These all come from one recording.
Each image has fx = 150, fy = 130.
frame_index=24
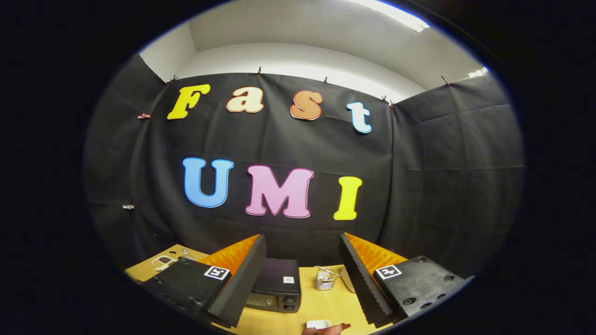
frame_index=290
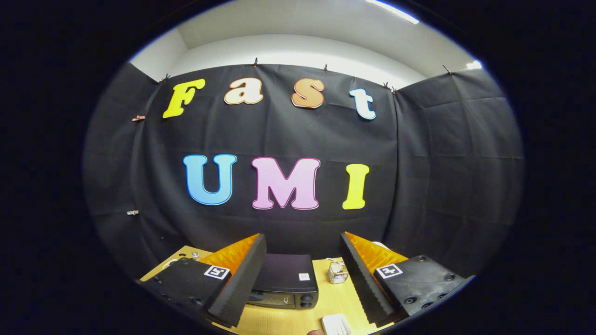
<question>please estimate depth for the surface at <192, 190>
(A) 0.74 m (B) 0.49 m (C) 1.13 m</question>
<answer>(A) 0.74 m</answer>
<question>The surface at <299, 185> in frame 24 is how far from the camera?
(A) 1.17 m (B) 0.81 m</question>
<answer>(B) 0.81 m</answer>
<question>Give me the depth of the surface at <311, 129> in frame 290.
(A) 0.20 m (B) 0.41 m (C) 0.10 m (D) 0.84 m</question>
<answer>(D) 0.84 m</answer>
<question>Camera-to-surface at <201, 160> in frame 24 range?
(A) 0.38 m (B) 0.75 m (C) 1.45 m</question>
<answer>(B) 0.75 m</answer>
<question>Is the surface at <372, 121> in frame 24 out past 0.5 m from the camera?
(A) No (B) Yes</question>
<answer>(B) Yes</answer>
